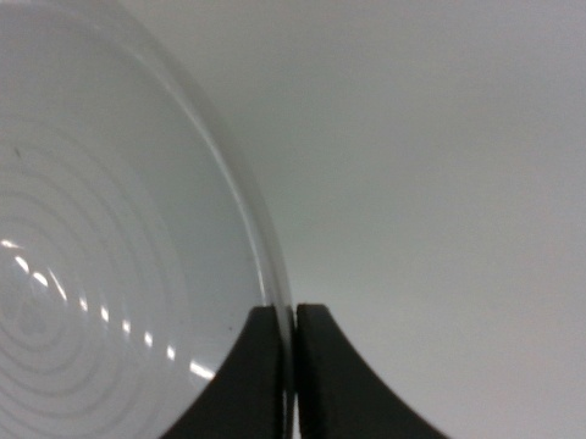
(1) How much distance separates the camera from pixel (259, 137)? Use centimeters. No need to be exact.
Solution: Looks like 23 centimeters.
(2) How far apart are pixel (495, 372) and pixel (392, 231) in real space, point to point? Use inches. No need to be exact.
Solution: About 3 inches apart.
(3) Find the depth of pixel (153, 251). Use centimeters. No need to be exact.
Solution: About 15 centimeters.
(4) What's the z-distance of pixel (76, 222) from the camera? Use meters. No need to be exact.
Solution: Somewhere near 0.15 meters.
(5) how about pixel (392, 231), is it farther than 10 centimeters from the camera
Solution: Yes.
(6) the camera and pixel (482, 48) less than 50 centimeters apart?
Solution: Yes.
